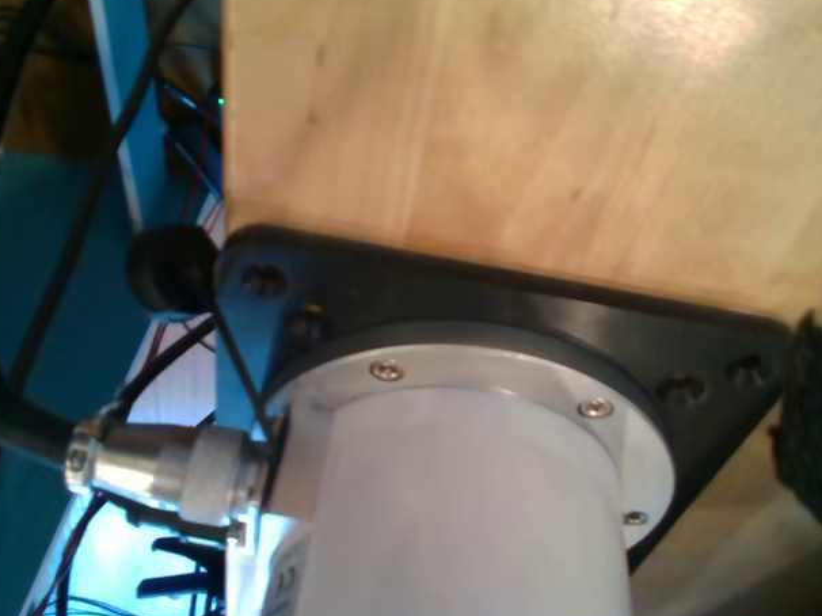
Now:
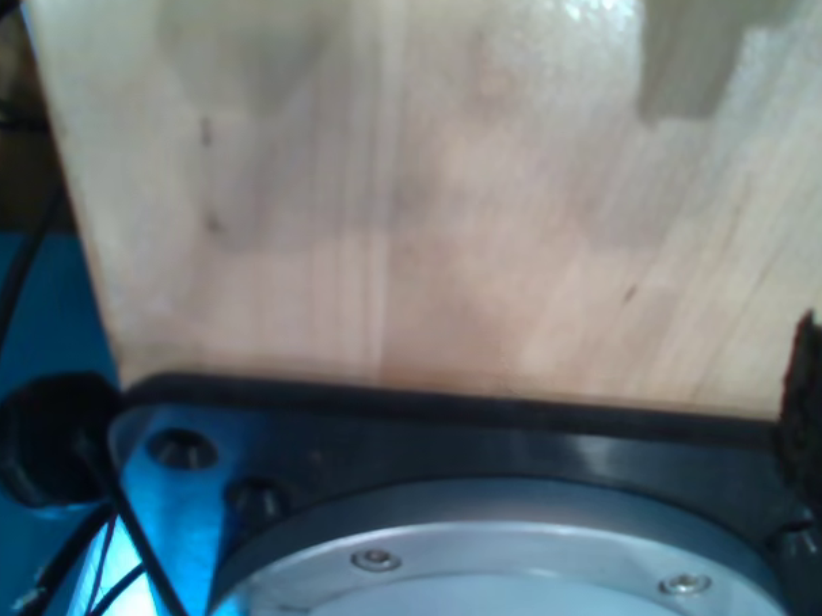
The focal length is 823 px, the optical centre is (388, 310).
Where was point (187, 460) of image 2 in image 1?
[265, 290]
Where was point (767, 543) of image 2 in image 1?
[657, 392]
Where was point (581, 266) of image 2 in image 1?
[546, 172]
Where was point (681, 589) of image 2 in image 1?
[593, 413]
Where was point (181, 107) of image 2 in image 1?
[307, 40]
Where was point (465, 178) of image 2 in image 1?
[478, 104]
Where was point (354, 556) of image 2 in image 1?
[372, 367]
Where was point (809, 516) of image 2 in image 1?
[687, 372]
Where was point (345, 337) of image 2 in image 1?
[385, 209]
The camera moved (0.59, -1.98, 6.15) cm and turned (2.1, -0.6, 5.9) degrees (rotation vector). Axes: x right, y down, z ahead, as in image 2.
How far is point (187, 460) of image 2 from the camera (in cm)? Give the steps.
In image 1: (265, 290)
Lens distortion: small
With the camera's turn undone = (265, 290) rotated by (-2.1, 0.6, -5.9) degrees = (274, 332)
Disparity in y = 332 − 460 = -128 px
Pixels from centre = 332 − 310 = 22 px
Depth = (focal length × move down − pixels from centre × move ahead) / disparity = (823 × (-1.98) − 22 × 6.15) / (-128) = (-1629.54 − 135.3) / (-128) = -1764.84 / (-128) = 13.8 cm
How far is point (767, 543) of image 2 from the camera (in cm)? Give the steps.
In image 1: (657, 392)
Lens distortion: small
With the camera's turn undone = (657, 392) rotated by (-2.1, 0.6, -5.9) degrees = (676, 394)
Disparity in y = 394 − 543 = -149 px
Pixels from centre = 394 − 310 = 84 px
Depth = (focal length × move down − pixels from centre × move ahead) / disparity = (823 × (-1.98) − 84 × 6.15) / (-149) = (-1629.54 − 516.6) / (-149) = -2146.14 / (-149) = 14.4 cm
